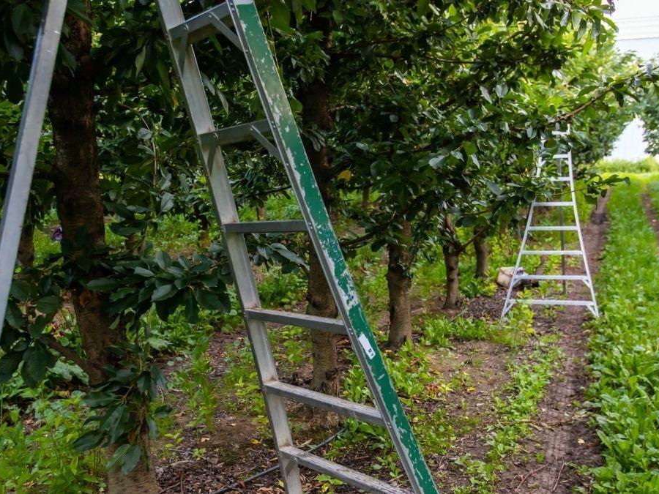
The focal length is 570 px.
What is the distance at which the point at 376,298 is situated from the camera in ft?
21.9

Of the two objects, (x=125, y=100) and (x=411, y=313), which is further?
(x=411, y=313)

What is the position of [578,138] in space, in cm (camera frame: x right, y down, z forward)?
(127, -55, 300)

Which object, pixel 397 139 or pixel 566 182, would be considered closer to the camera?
pixel 397 139

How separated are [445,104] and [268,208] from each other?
20.3ft

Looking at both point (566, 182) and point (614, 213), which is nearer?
point (566, 182)

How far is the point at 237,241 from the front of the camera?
1927 mm

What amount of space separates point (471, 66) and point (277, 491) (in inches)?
101

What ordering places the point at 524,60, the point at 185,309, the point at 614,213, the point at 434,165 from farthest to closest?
the point at 614,213 → the point at 524,60 → the point at 434,165 → the point at 185,309

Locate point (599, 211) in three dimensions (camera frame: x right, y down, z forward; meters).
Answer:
(7.05, -0.94, 15.44)

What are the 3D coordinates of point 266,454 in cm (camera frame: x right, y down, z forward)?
(-37, 119, 328)

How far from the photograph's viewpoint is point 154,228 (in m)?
2.16

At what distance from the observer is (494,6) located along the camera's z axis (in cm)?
320

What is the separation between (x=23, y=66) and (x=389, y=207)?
8.10ft

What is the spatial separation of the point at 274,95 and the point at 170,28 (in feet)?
1.43

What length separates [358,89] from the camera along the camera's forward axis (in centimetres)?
368

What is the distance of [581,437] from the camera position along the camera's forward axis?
3.80 meters

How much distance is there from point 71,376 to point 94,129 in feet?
9.94

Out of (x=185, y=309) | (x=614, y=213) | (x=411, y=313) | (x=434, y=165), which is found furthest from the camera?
(x=614, y=213)

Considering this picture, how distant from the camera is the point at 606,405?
157 inches

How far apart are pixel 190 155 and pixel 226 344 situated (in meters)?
3.21

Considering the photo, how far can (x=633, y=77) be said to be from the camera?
9.66ft

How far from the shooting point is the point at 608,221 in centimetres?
1382
